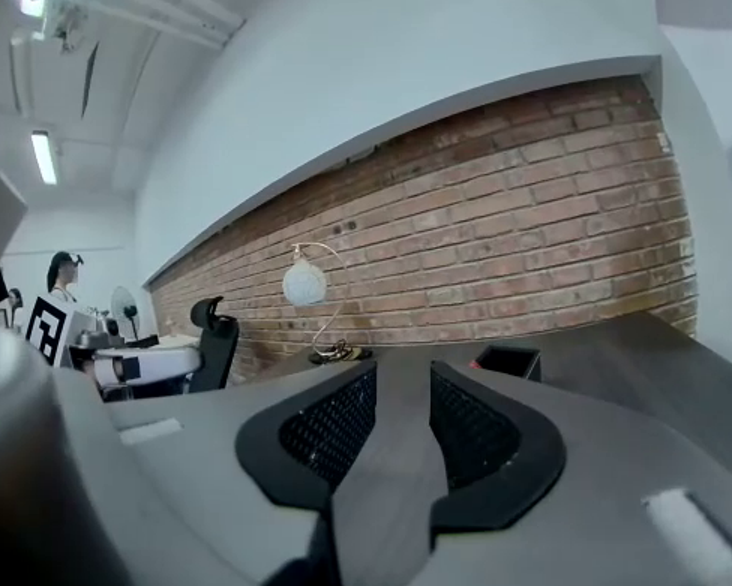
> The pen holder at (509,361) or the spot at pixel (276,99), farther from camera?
spot at pixel (276,99)
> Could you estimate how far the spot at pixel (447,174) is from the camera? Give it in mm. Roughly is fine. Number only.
564
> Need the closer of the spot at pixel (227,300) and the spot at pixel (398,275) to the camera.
spot at pixel (398,275)
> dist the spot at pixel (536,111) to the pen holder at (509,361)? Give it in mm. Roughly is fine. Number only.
646
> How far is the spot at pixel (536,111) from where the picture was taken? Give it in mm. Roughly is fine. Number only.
381
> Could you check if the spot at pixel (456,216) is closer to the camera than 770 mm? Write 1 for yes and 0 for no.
1
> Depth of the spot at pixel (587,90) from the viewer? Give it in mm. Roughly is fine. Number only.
277
